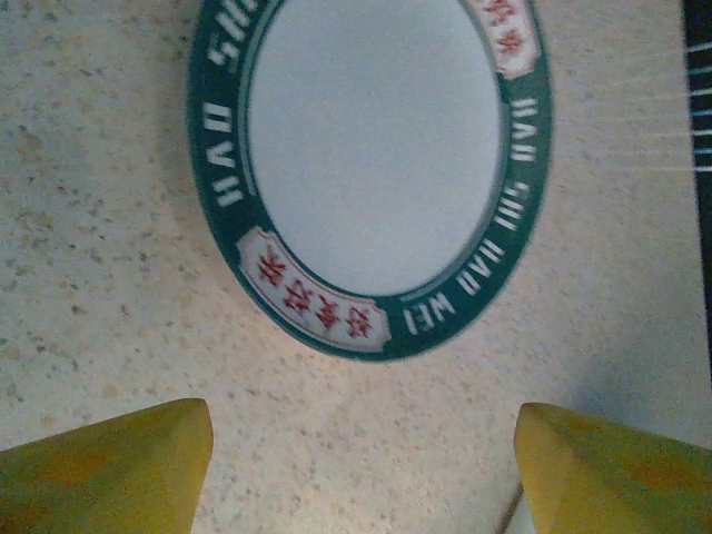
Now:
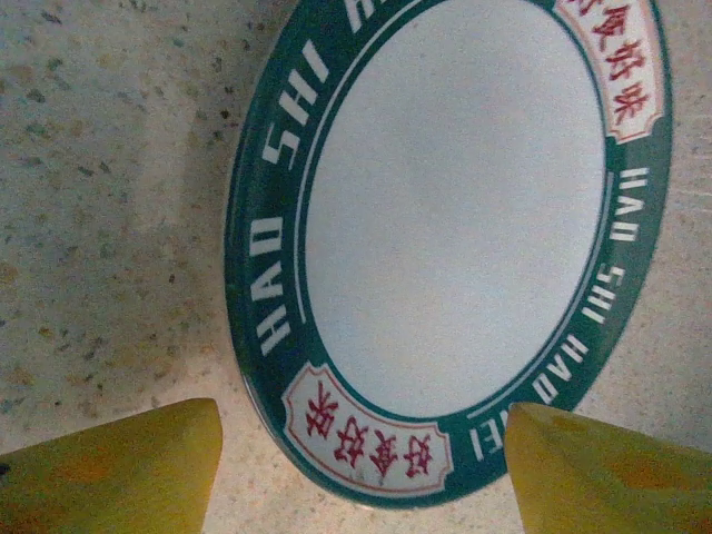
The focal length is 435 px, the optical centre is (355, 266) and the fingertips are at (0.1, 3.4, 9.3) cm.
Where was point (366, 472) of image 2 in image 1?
[312, 323]
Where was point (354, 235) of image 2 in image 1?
[288, 134]
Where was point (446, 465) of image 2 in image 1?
[384, 334]
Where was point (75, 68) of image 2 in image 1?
out of view
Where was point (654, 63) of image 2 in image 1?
[524, 12]
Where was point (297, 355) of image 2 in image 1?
[248, 217]
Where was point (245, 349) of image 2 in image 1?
[205, 197]
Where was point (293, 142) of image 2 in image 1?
[231, 52]
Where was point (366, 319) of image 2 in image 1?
[304, 205]
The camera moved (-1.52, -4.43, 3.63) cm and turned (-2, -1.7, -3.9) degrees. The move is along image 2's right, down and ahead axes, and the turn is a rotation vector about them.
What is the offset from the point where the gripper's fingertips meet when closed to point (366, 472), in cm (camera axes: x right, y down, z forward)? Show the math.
In image 1: (312, 323)
Lens distortion: small
Corrected for the turn = (312, 323) rotated by (2, 1.7, 3.9) degrees = (322, 305)
Shift in y = 305 - 472 = -167 px
Pixels from centre = 305 - 266 = 39 px
Depth = (focal length * move down - pixels from centre * move ahead) / shift = (435 * (-4.43) - 39 * 3.63) / (-167) = (-1927.05 - 141.57) / (-167) = -2068.62 / (-167) = 12.4 cm
Right of the camera = (x - centre x) * depth / focal length = (366 - 355) * 12.4 / 435 = 0.3 cm
Down from the camera = (y - centre y) * depth / focal length = (472 - 266) * 12.4 / 435 = 5.9 cm
Offset = (right, down, depth) - fingertips = (0.3, 5.9, 12.4) - (0.1, 3.4, 9.3) = (0.2, 2.5, 3.1) cm
Between the fingers? no
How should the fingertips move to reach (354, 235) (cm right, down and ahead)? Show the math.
In image 1: (288, 134)
Lens distortion: small
Corrected for the turn = (288, 134) rotated by (2, 1.7, 3.9) degrees = (310, 114)
Shift in y = 114 - 235 = -121 px
Pixels from centre = 114 - 266 = -152 px
Depth = (focal length * move down - pixels from centre * move ahead) / shift = (435 * (-4.43) - (-152) * 3.63) / (-121) = (-1927.05 - (-551.76)) / (-121) = -1375.29 / (-121) = 11.4 cm
Right of the camera = (x - centre x) * depth / focal length = (354 - 355) * 11.4 / 435 = 0.0 cm
Down from the camera = (y - centre y) * depth / focal length = (235 - 266) * 11.4 / 435 = -0.8 cm
Offset = (right, down, depth) - fingertips = (0.0, -0.8, 11.4) - (0.1, 3.4, 9.3) = (-0.1, -4.2, 2.1) cm
Between the fingers? no
